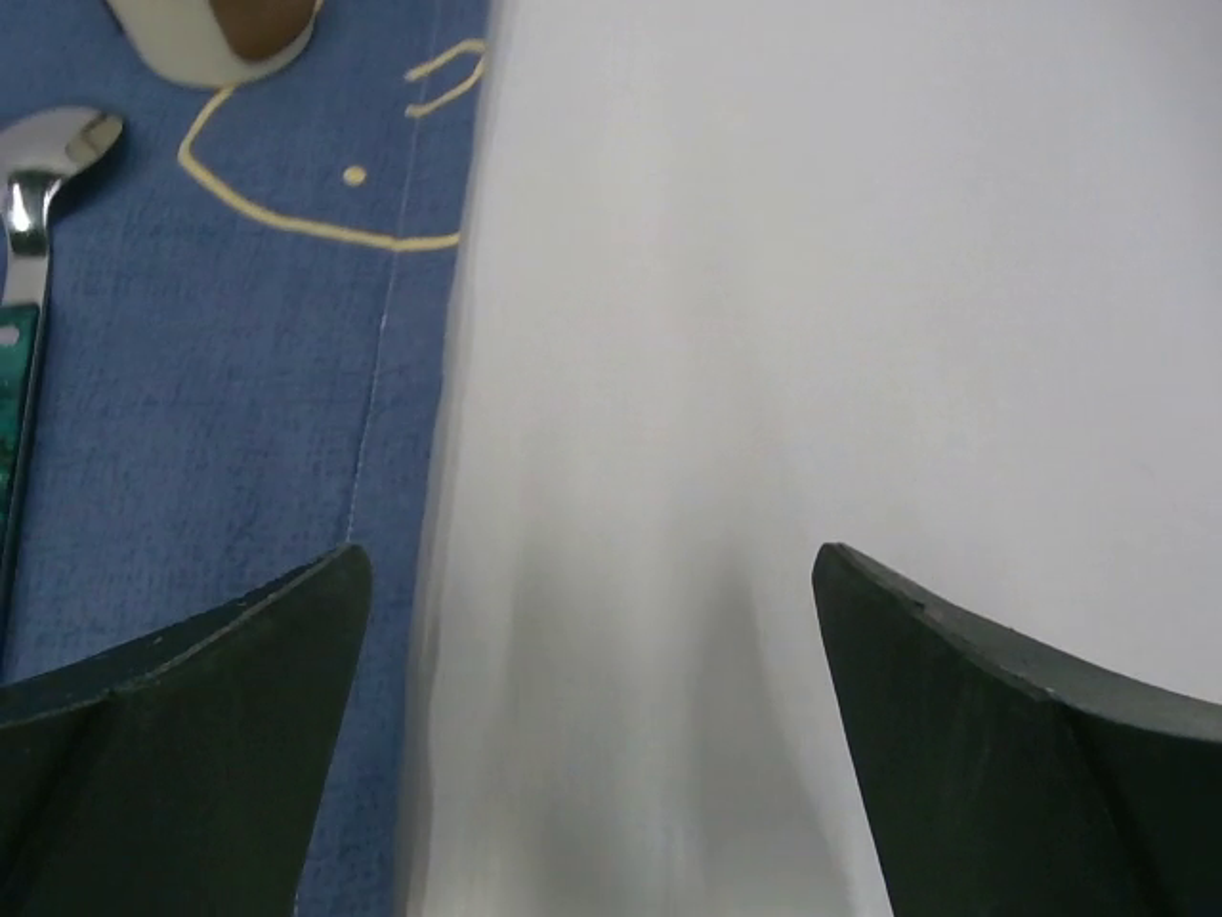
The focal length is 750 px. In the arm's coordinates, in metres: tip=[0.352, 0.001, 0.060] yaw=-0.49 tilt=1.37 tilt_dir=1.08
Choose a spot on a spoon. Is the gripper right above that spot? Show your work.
Spoon: pixel (29, 191)
Going straight down, the gripper lands at: (589, 628)
Error right in the image ≈ -0.172 m
Error up in the image ≈ 0.128 m
Image right, in the arm's axes = (cos(yaw), sin(yaw)) = (cos(-0.49), sin(-0.49)) = (0.882, -0.471)
Image up, in the arm's axes = (-sin(yaw), cos(yaw)) = (0.471, 0.882)
Move = error right · image right + error up · image up = -0.172 · (0.882, -0.471) + 0.128 · (0.471, 0.882) = (-0.091, 0.194) m
Target = tip + move = (0.352, 0.001) + (-0.091, 0.194) = (0.261, 0.195) m
Length of the move = √((-0.091)² + 0.194²) = 0.214 m
Lined up (within 0.02 m)? 0.214 ≥ 0.02, so no
